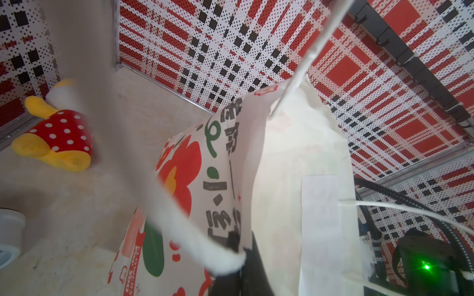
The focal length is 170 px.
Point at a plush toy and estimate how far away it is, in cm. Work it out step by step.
Location: (58, 142)
Edges: (46, 163), (65, 109)
Apparent span = sqrt((65 - 46)**2 + (163 - 109)**2) = 57 px
Physical span ~ 9.5 cm
Distance = focal length * physical span / apparent span = 170 * 9.5 / 57 = 28.3 cm
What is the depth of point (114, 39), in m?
0.49
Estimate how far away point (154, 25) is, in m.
0.47
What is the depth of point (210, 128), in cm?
13.9
